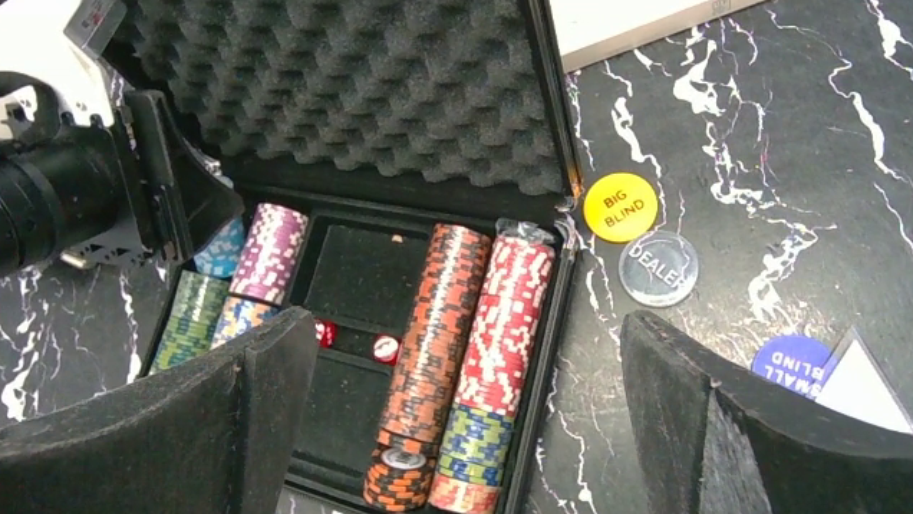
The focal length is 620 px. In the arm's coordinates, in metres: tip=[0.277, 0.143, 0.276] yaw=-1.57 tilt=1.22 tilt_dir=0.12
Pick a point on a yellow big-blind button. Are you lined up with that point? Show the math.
Yellow big-blind button: pixel (619, 201)
Where the gripper would land if it went straight down: (612, 405)
Offset right in the picture ≈ 0.015 m
Offset up in the picture ≈ 0.133 m
Picture right, in the arm's axes = (cos(yaw), sin(yaw)) = (cos(-1.57), sin(-1.57)) = (0.001, -1.000)
Picture up, in the arm's axes = (-sin(yaw), cos(yaw)) = (1.000, 0.001)
Move = offset right * picture right + offset up * picture up = 0.015 * (0.001, -1.000) + 0.133 * (1.000, 0.001) = (0.133, -0.015) m
Goal = tip + move = (0.277, 0.143) + (0.133, -0.015) = (0.410, 0.128) m
Distance to move = sqrt(0.133^2 + (-0.015)^2) = 0.134 m
Lined up (within 0.02 m)? 0.134 >= 0.02, so no
